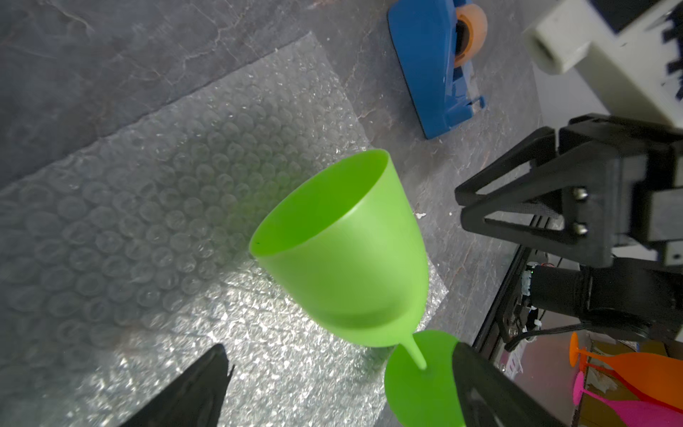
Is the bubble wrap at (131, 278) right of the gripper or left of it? left
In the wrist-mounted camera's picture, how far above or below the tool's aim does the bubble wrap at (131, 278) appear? 0.012 m up
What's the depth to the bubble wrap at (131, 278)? 0.114 m
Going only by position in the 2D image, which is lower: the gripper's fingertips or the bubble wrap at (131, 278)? the gripper's fingertips
